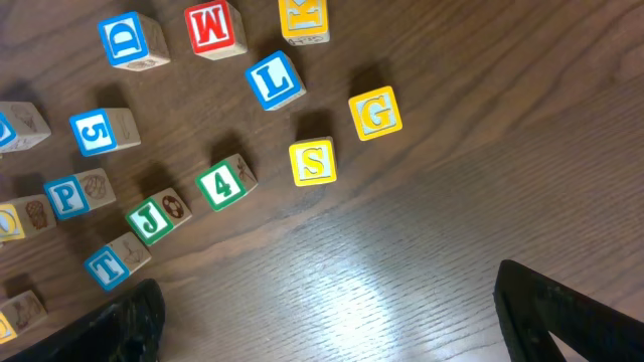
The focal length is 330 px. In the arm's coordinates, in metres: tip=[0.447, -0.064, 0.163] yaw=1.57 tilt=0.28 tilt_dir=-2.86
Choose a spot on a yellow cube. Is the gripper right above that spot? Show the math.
Yellow cube: pixel (374, 106)
Where the gripper would land: (336, 190)
Offset right in the image ≈ 0.025 m
Offset up in the image ≈ 0.064 m
Image right, in the arm's axes = (cos(yaw), sin(yaw)) = (cos(1.57), sin(1.57)) = (0.001, 1.000)
Image up, in the arm's axes = (-sin(yaw), cos(yaw)) = (-1.000, 0.001)
Move = offset right · image right + offset up · image up = 0.025 · (0.001, 1.000) + 0.064 · (-1.000, 0.001) = (-0.064, 0.025) m
New position = tip + move = (0.447, -0.064) + (-0.064, 0.025) = (0.383, -0.039) m
Distance to move = √((-0.064)² + 0.025²) = 0.069 m
Lined up (within 0.02 m)? 0.069 ≥ 0.02, so no
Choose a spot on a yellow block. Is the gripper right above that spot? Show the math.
Yellow block: pixel (303, 18)
Where the gripper would land: (336, 190)
Offset right in the image ≈ -0.022 m
Offset up in the image ≈ 0.119 m
Image right, in the arm's axes = (cos(yaw), sin(yaw)) = (cos(1.57), sin(1.57)) = (0.001, 1.000)
Image up, in the arm's axes = (-sin(yaw), cos(yaw)) = (-1.000, 0.001)
Move = offset right · image right + offset up · image up = -0.022 · (0.001, 1.000) + 0.119 · (-1.000, 0.001) = (-0.119, -0.022) m
New position = tip + move = (0.447, -0.064) + (-0.119, -0.022) = (0.328, -0.086) m
Distance to move = √((-0.119)² + (-0.022)²) = 0.121 m
Lined up (within 0.02 m)? 0.121 ≥ 0.02, so no
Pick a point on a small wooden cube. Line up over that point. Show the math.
Small wooden cube: pixel (25, 130)
Where the gripper would land: (336, 190)
Offset right in the image ≈ -0.241 m
Offset up in the image ≈ 0.046 m
Image right, in the arm's axes = (cos(yaw), sin(yaw)) = (cos(1.57), sin(1.57)) = (0.001, 1.000)
Image up, in the arm's axes = (-sin(yaw), cos(yaw)) = (-1.000, 0.001)
Move = offset right · image right + offset up · image up = -0.241 · (0.001, 1.000) + 0.046 · (-1.000, 0.001) = (-0.046, -0.241) m
New position = tip + move = (0.447, -0.064) + (-0.046, -0.241) = (0.401, -0.305) m
Distance to move = √((-0.046)² + (-0.241)²) = 0.245 m
Lined up to begin with (within 0.02 m)? 0.245 ≥ 0.02, so no
